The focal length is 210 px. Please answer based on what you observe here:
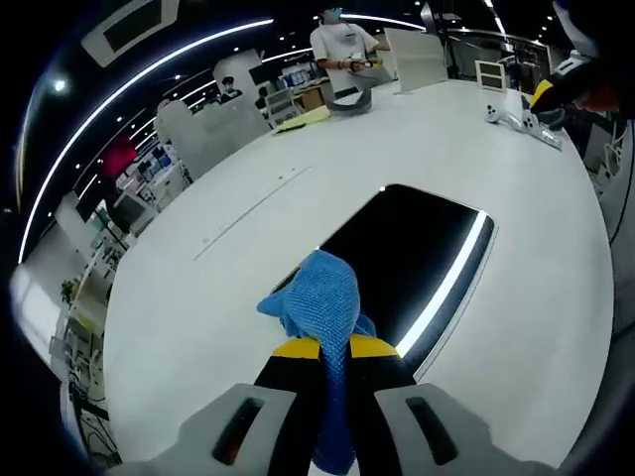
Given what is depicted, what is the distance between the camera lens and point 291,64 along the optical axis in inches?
160.57

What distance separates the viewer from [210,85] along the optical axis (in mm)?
3918

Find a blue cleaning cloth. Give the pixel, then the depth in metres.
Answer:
(319, 297), 0.116 metres

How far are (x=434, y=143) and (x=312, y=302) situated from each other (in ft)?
1.295

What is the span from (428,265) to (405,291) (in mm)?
35

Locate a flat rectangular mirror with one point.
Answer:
(417, 258)

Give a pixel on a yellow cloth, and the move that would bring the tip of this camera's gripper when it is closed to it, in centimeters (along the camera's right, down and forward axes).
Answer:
[303, 119], offset (-11.6, -59.5, 68.3)

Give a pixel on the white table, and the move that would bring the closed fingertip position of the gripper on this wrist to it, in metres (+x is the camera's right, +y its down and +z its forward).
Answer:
(299, 198), offset (-0.049, -0.124, 0.218)

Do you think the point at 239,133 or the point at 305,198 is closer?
the point at 305,198

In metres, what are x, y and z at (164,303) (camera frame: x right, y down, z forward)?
(-0.299, 0.110, 0.278)

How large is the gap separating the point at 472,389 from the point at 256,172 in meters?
0.594

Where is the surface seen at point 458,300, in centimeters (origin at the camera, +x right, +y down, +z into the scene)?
(11.0, 4.9, 15.0)

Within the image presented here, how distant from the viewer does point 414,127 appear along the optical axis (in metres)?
0.429

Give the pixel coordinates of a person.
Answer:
(341, 45)

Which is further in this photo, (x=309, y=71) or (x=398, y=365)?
(x=309, y=71)

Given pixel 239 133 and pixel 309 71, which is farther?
pixel 309 71

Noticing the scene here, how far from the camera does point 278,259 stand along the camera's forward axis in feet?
0.853

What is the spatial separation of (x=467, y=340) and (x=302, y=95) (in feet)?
15.607

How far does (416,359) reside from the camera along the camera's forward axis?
0.434 feet

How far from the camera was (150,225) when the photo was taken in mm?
660

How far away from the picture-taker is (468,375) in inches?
4.31

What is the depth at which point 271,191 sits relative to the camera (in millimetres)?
394
